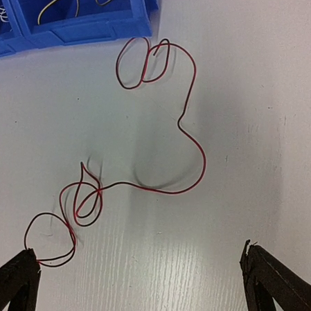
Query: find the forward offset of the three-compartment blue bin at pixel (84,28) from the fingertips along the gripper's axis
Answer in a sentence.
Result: Only counting the approach direction, the three-compartment blue bin at pixel (84,28) is forward of the fingertip plane by 20.6 cm.
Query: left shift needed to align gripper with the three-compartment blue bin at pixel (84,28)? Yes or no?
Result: Yes
